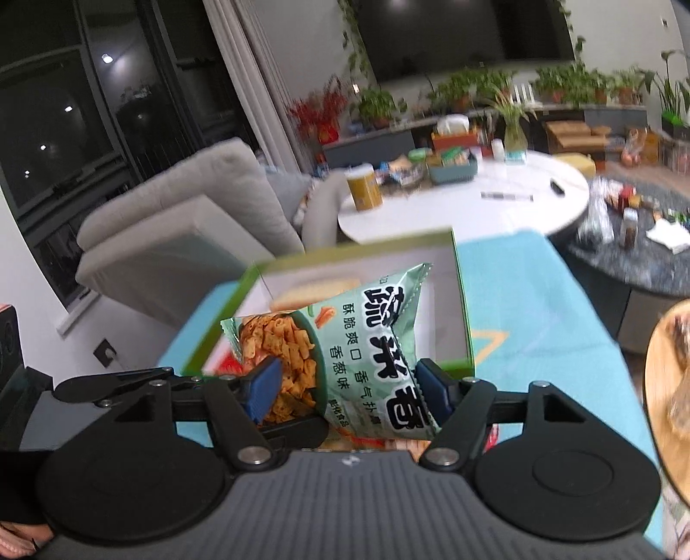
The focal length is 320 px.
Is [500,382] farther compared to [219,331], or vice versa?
[219,331]

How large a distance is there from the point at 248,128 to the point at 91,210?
1479 millimetres

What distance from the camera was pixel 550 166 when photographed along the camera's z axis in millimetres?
822

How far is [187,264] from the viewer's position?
561mm

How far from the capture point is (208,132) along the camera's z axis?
175.6 centimetres

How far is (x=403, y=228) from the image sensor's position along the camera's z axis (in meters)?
0.758

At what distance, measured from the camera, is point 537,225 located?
591 mm

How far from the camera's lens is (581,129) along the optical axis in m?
1.556

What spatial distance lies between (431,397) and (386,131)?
7.556ft

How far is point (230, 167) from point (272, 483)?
59.4 cm

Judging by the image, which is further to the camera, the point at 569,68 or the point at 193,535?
the point at 569,68

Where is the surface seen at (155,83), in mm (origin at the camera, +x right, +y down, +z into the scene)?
(-1143, -1192, 1348)

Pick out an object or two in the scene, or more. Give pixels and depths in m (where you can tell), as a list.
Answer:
- wooden plate (668, 387)
- light blue mat (538, 309): 0.297 m
- grey sofa (181, 215): 0.496 m
- snack basket (453, 170): 0.880 m
- dark round table (638, 254)
- round white table (474, 203): 0.757 m

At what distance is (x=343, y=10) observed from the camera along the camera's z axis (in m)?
1.697

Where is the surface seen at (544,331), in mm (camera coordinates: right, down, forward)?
(193, 45, 274)

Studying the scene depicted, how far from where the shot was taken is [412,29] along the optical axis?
5.571ft

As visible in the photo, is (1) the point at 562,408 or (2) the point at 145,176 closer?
(1) the point at 562,408

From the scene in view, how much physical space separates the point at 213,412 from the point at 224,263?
0.535 meters
